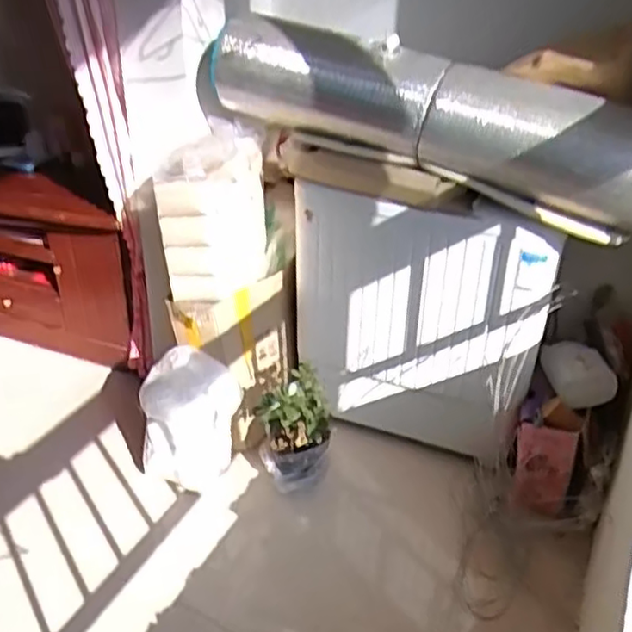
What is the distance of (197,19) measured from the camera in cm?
167.8

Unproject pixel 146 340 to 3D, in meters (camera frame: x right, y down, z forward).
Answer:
(-0.559, 0.081, 2.281)

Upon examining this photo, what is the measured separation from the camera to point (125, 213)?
1997 mm

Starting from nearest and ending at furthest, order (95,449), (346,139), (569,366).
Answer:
(346,139), (569,366), (95,449)

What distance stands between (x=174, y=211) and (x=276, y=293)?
0.426m

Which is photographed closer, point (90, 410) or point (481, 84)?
point (481, 84)

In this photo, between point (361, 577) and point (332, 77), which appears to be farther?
point (361, 577)

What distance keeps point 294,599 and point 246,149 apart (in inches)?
55.46

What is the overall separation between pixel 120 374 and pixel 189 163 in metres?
0.867

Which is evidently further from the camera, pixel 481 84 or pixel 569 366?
pixel 569 366

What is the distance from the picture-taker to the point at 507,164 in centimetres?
155.5

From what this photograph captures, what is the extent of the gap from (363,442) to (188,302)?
675mm

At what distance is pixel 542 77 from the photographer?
59.91 inches

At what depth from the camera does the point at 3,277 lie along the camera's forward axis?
7.892ft

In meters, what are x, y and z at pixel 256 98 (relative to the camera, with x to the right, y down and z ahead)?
(-0.147, -0.532, 1.711)

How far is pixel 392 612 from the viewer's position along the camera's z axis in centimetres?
222.9

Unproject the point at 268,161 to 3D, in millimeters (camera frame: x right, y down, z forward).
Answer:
(-137, -439, 1984)

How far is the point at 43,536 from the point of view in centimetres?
179.5

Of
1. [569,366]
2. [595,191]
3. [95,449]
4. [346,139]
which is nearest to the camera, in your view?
[595,191]

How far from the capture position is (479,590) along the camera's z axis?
1.772 m

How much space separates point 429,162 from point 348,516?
1.134 m

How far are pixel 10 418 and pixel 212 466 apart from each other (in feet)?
2.445

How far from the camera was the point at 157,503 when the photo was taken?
191.3 centimetres
